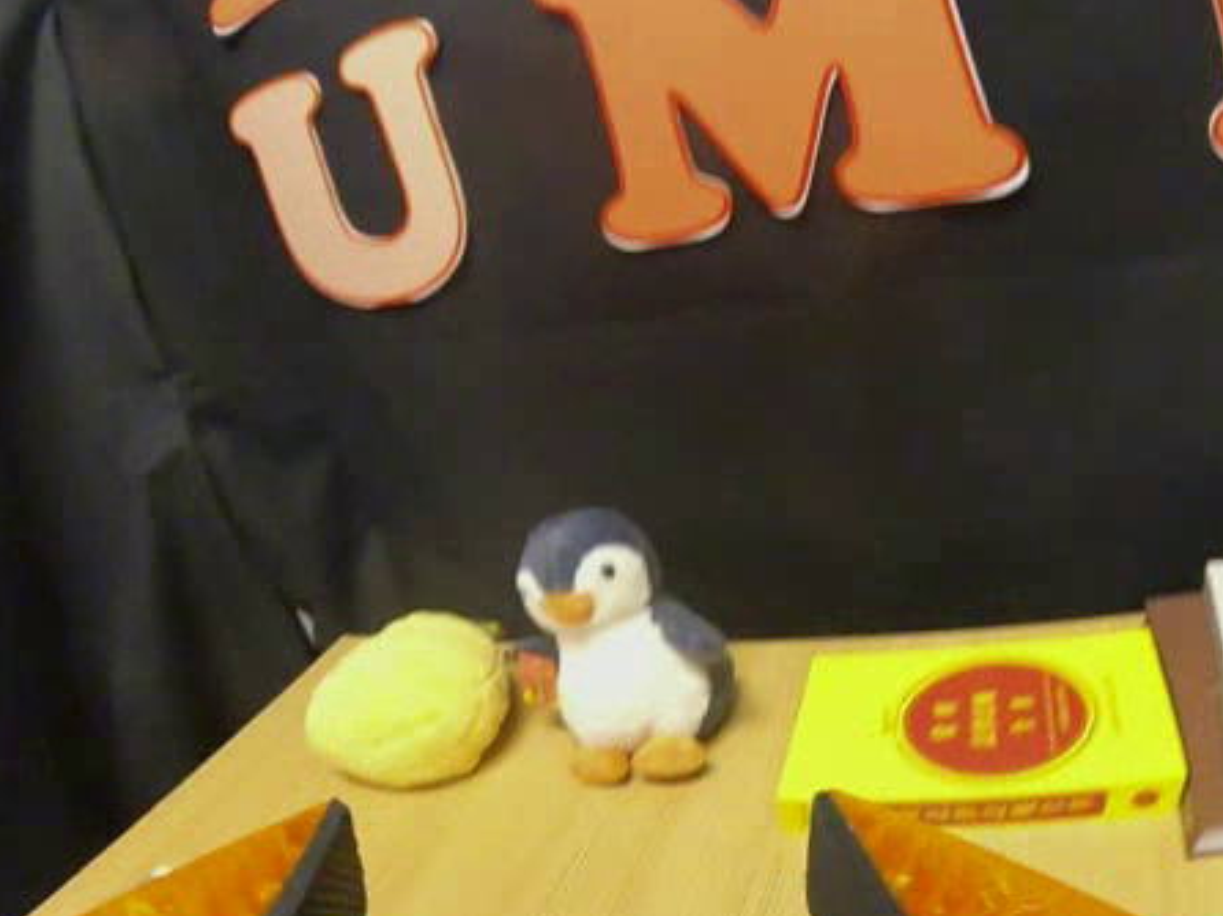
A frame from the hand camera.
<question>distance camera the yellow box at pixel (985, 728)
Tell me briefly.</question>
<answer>Roughly 0.517 m.</answer>
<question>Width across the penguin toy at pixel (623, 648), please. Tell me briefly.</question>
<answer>Maybe 0.114 m.</answer>
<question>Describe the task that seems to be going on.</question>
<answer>A gripper seems to be approaching items on a table, perhaps to pick one up.</answer>
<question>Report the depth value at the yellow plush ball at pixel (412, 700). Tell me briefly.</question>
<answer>0.643 m from the camera.</answer>
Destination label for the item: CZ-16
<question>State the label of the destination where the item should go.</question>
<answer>The item should go to CZ-16.</answer>
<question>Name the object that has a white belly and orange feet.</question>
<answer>It is a plush penguin toy.</answer>
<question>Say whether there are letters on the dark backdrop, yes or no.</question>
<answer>Yes, there are letters on the dark backdrop.</answer>
